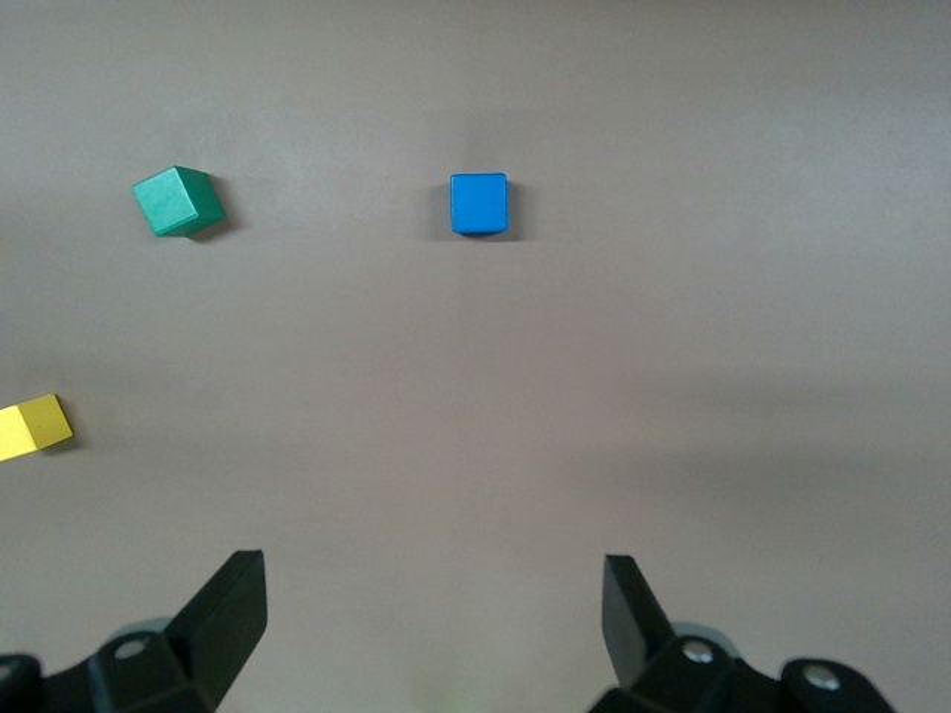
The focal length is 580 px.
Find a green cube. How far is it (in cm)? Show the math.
Position in the image: (180, 204)
Opposite edges: (148, 217), (211, 185)
Apparent size = √((211 - 148)² + (217 - 185)²) = 71 px
Real size ≈ 6.6 cm
Depth = focal length × real size / apparent size = 580 × 6.6 / 71 = 53.9 cm
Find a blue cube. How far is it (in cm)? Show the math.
Position in the image: (477, 193)
Opposite edges: (479, 174), (479, 233)
Apparent size = 233 - 174 = 59 px
Real size ≈ 5.0 cm
Depth = focal length × real size / apparent size = 580 × 5.0 / 59 = 49.2 cm
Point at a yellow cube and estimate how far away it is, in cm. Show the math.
Position in the image: (34, 424)
Opposite edges: (23, 403), (37, 449)
Apparent size = √((37 - 23)² + (449 - 403)²) = 48 px
Real size ≈ 4.9 cm
Depth = focal length × real size / apparent size = 580 × 4.9 / 48 = 59.2 cm
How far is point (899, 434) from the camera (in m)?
0.569
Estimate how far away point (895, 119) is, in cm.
51.4
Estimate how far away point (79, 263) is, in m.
0.589
